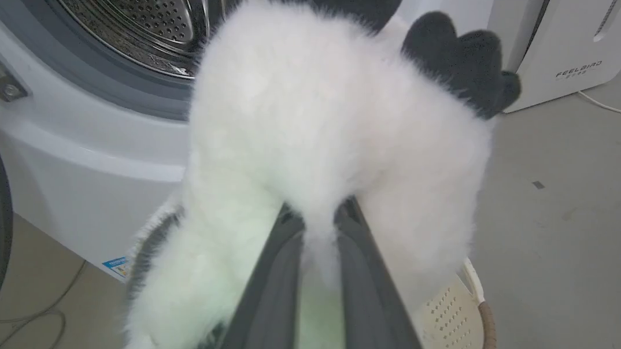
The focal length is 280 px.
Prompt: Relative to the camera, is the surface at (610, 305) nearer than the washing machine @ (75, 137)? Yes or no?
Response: No.

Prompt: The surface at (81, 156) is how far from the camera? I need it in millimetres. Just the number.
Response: 324

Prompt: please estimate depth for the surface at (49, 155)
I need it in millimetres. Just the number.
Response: 305

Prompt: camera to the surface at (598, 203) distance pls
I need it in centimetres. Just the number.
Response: 51.9

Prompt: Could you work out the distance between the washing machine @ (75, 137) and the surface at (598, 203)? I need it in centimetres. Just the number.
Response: 86.9

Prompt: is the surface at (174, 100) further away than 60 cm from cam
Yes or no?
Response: No.

